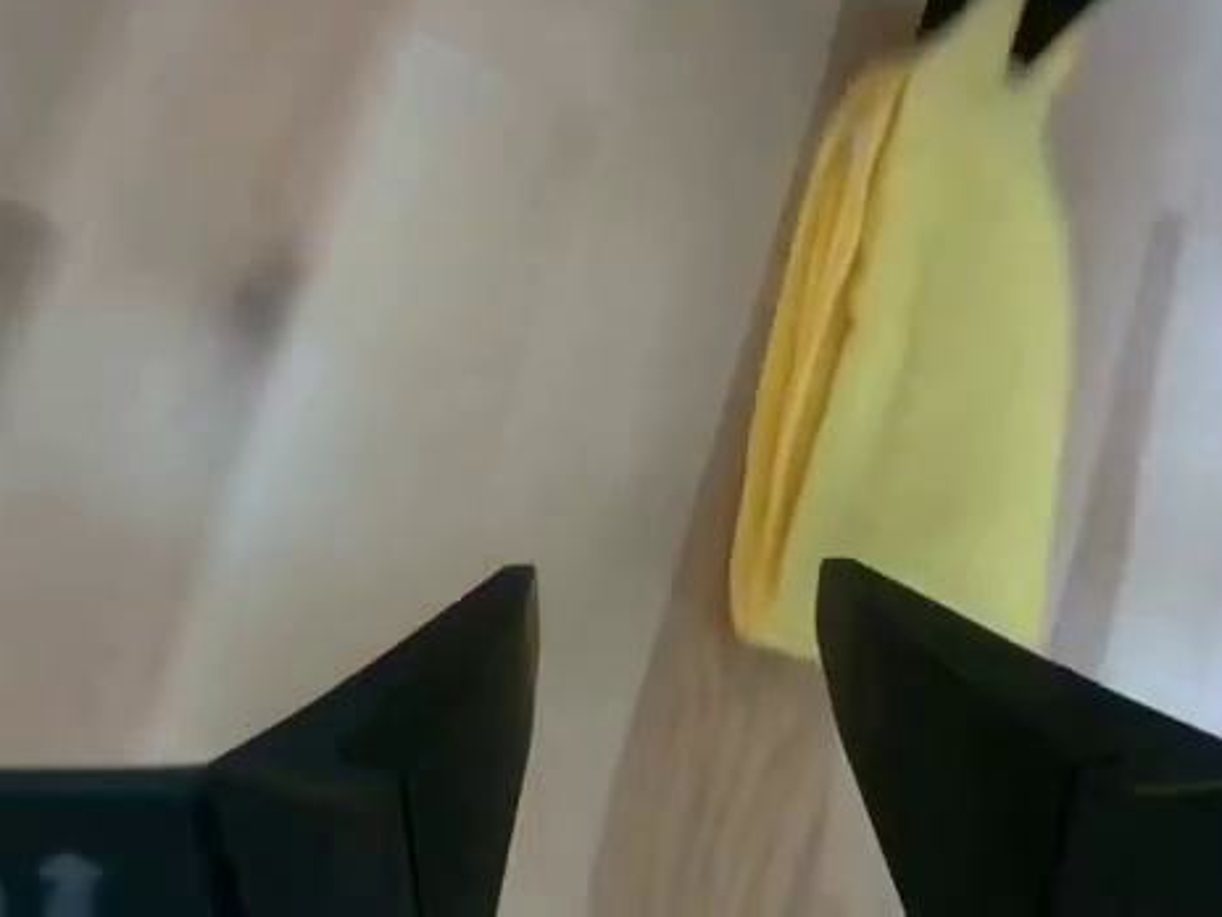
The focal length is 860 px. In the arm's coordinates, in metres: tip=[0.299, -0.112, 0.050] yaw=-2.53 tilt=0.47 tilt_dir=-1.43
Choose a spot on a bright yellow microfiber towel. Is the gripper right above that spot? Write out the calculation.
Bright yellow microfiber towel: pixel (933, 364)
Spot straight below the gripper: (579, 568)
Gap right in the picture ≈ 0.075 m
Gap up in the picture ≈ 0.042 m
Picture right, in the arm's axes = (cos(yaw), sin(yaw)) = (cos(-2.53), sin(-2.53)) = (-0.819, -0.574)
Picture up, in the arm's axes = (-sin(yaw), cos(yaw)) = (0.574, -0.819)
Move = gap right × picture right + gap up × picture up = 0.075 × (-0.819, -0.574) + 0.042 × (0.574, -0.819) = (-0.037, -0.077) m
New position = tip + move = (0.299, -0.112) + (-0.037, -0.077) = (0.262, -0.189) m
Length of the move = √((-0.037)² + (-0.077)²) = 0.085 m
Lined up (within 0.02 m)? 0.085 ≥ 0.02, so no
